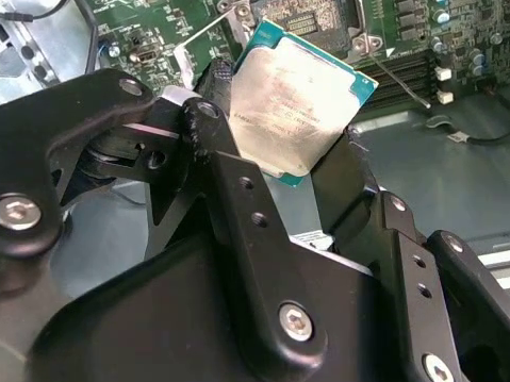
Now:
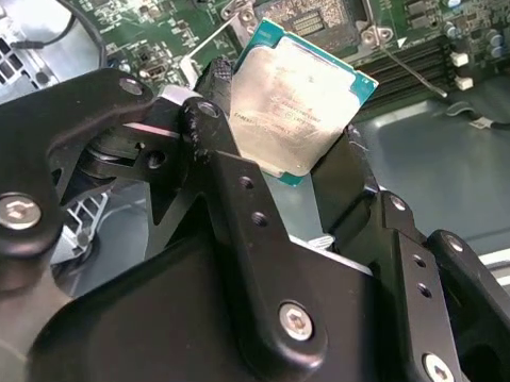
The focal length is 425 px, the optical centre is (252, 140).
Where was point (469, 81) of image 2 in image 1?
[449, 96]
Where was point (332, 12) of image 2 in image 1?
[327, 15]
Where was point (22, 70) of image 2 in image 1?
[8, 42]
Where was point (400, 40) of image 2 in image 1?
[389, 50]
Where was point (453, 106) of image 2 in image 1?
[432, 119]
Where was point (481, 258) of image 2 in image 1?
hidden
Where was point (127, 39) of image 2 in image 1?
[120, 22]
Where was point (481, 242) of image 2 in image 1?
hidden
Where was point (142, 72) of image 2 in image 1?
[132, 56]
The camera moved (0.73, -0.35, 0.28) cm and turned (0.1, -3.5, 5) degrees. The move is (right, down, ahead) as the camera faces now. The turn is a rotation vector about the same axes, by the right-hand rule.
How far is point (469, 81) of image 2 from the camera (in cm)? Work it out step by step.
Match in image 1: (449, 96)
Lens distortion: small
With the camera's turn undone = (449, 96) rotated by (-0.1, 3.5, -5) degrees = (477, 77)
Parallax in x = 477 - 469 = 8 px, too small to triangulate
Depth by eye: about 29.0 cm
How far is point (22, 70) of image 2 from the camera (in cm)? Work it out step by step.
Match in image 1: (8, 42)
Lens distortion: small
With the camera's turn undone = (8, 42) rotated by (-0.1, 3.5, -5) degrees = (34, 66)
Parallax in x = 34 - 22 = 12 px
Pixels from centre = 34 - 252 = -218 px
Depth = (focal length * move right - pixels from centre * move ahead) / parallax = (425 * 0.73 - (-218) * 0.28) / 12 = (310.25 - (-61.04)) / 12 = 371.29 / 12 = 30.9 cm
